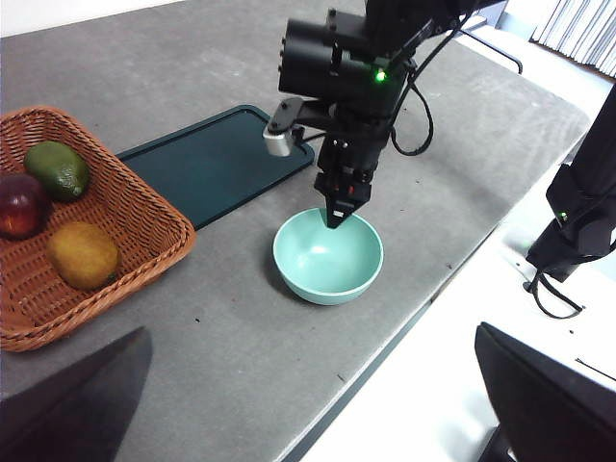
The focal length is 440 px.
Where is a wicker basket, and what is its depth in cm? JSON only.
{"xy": [41, 308], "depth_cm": 42.5}
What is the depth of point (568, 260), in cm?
55.2
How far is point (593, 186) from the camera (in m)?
0.485
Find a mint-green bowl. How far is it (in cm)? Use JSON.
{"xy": [328, 265], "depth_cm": 52.8}
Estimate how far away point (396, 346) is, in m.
0.482
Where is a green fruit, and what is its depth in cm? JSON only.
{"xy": [52, 163], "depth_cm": 47.8}
